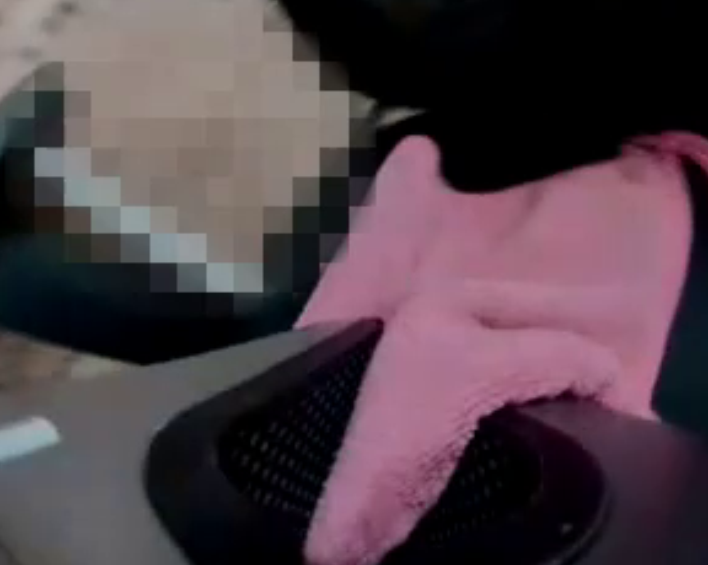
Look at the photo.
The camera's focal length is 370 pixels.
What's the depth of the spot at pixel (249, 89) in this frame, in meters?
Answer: 0.869
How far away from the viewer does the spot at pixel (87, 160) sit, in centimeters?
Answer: 74.2
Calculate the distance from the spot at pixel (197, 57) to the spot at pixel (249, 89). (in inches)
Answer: 6.2
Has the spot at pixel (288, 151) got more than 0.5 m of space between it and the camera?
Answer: Yes
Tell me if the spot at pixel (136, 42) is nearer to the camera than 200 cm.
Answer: Yes
